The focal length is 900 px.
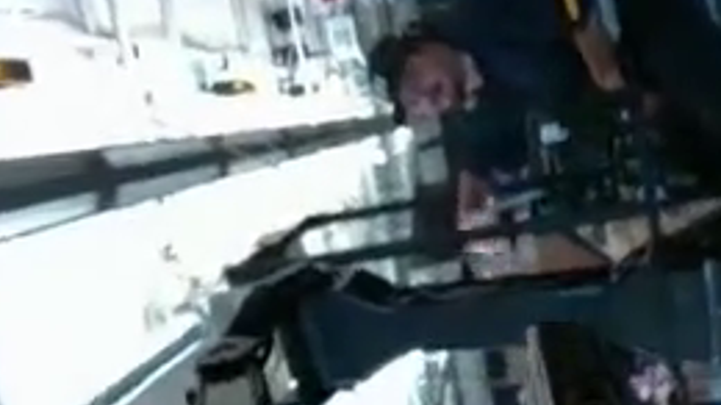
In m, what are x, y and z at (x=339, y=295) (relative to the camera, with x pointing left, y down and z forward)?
(0.012, 0.063, 0.604)

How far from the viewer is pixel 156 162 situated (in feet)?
11.60

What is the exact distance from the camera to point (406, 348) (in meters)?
0.60

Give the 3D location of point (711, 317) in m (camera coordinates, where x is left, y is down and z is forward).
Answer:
(-0.208, 0.067, 0.506)

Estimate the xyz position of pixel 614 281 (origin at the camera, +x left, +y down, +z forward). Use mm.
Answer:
(-158, 49, 541)

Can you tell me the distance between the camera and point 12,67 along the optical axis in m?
3.77

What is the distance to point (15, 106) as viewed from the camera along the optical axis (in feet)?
12.73

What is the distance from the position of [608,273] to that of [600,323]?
35mm

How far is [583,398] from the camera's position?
9.6 cm

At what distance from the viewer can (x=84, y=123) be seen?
13.998ft

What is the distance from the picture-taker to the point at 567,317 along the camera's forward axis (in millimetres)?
555

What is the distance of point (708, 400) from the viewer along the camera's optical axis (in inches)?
77.43

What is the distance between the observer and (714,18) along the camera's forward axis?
2.04 meters
